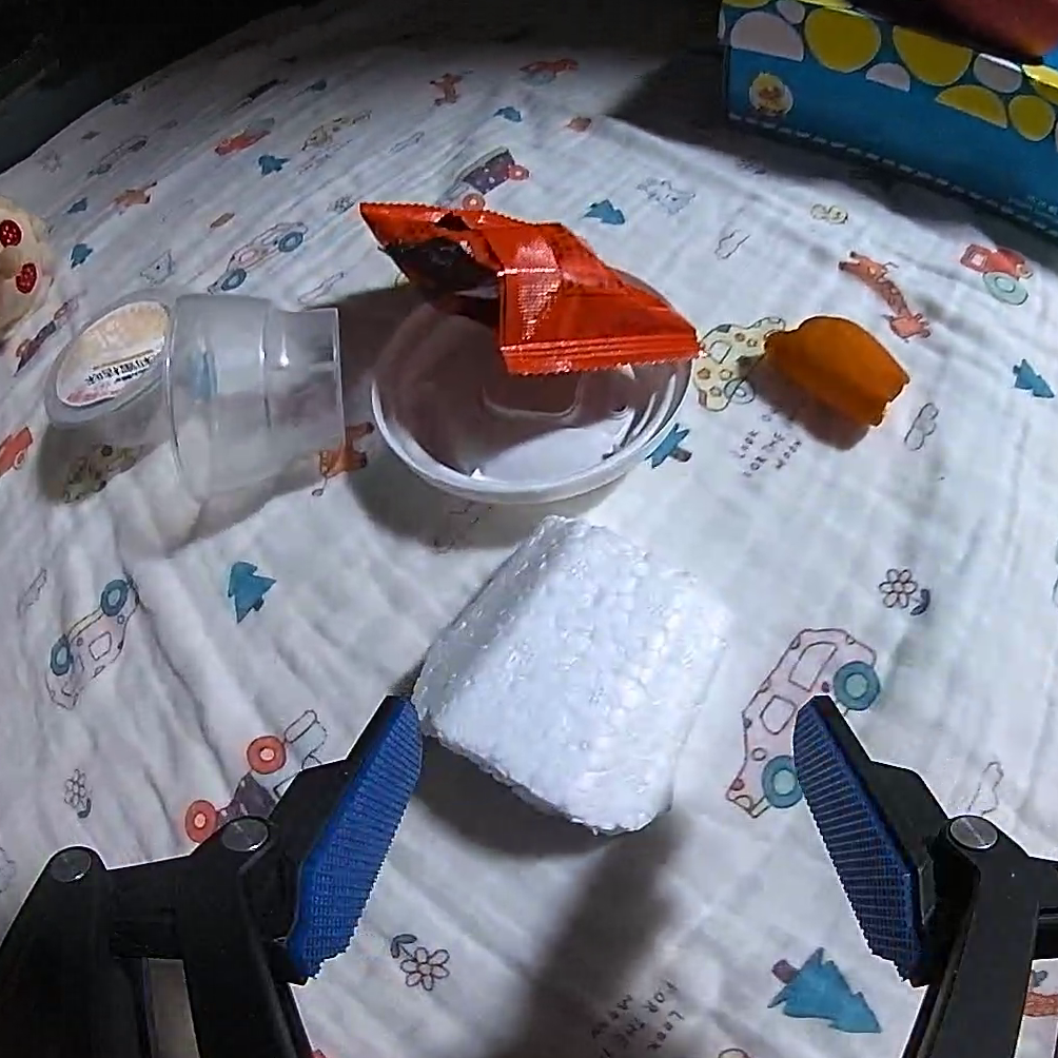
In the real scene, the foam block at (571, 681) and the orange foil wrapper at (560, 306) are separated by 90 mm, point to point.
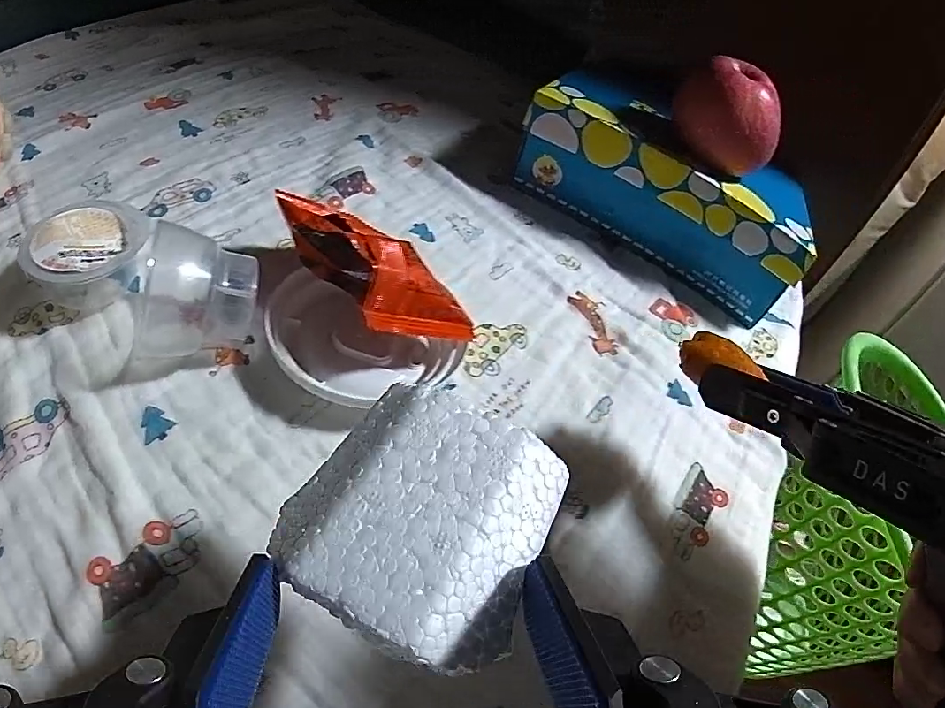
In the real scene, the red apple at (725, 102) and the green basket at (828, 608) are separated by 338 mm, point to point.
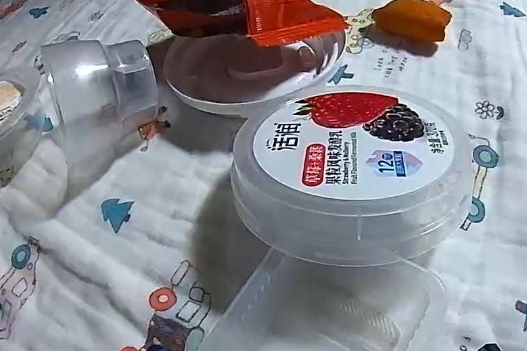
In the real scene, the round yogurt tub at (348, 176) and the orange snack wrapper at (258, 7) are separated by 92 mm, point to point.
